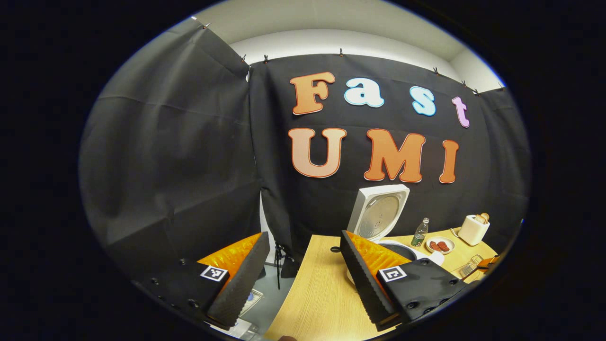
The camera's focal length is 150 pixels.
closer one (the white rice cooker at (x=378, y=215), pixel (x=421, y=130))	The white rice cooker at (x=378, y=215).
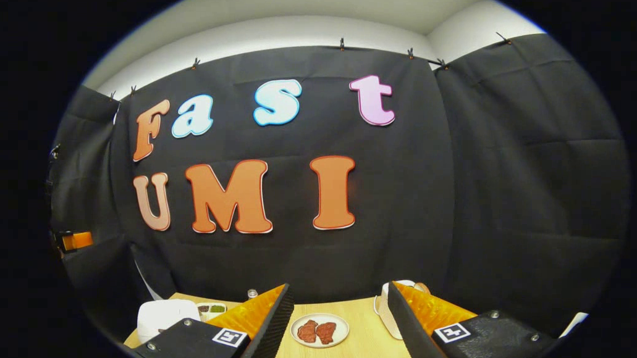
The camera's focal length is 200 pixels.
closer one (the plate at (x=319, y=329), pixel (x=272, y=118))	The plate at (x=319, y=329).
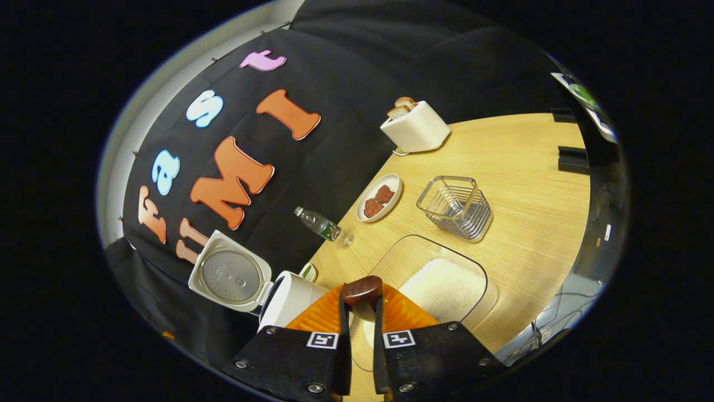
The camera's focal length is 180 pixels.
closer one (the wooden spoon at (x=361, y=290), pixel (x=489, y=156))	The wooden spoon at (x=361, y=290).
